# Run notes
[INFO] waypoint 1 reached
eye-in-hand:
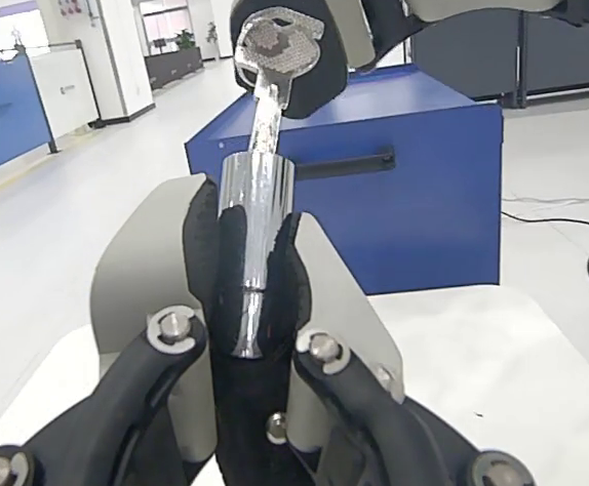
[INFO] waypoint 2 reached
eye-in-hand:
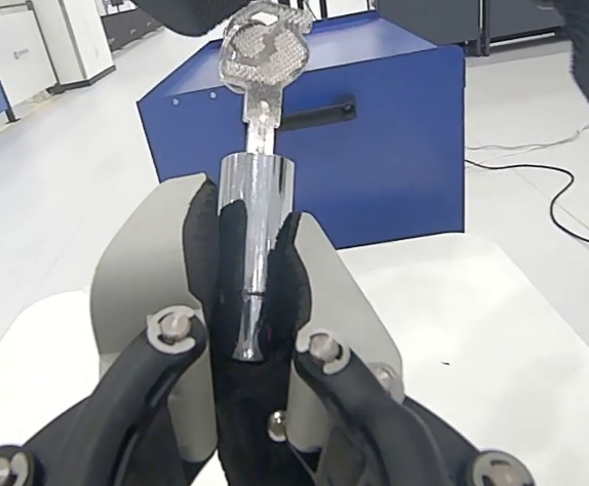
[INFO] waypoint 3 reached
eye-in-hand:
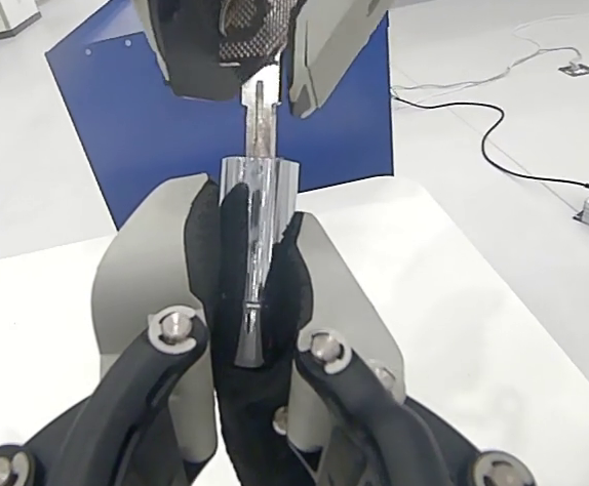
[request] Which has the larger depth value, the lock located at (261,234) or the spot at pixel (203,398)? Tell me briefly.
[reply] the lock located at (261,234)
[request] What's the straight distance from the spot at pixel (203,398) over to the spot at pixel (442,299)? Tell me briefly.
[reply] Estimated: 1.2 ft.
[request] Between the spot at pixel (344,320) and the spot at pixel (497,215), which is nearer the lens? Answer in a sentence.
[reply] I'd say the spot at pixel (344,320).
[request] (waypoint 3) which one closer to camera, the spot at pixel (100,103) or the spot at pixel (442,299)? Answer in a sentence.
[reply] It's the spot at pixel (442,299).
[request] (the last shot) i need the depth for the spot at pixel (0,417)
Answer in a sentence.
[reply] That's 1.3 ft.
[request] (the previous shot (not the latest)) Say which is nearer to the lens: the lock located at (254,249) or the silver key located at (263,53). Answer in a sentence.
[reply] That's the lock.
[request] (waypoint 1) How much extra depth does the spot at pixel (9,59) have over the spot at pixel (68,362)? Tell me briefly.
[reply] Approximately 13.0 ft.
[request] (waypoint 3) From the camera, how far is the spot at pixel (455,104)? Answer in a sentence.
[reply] That's 7.4 ft.
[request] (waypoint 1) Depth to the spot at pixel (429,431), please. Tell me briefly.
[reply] Close to 0.3 ft.
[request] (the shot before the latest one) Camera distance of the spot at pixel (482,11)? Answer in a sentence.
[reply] It's 12.8 ft away.
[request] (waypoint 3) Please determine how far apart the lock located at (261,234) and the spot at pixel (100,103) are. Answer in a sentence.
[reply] The distance is about 1.8 ft.
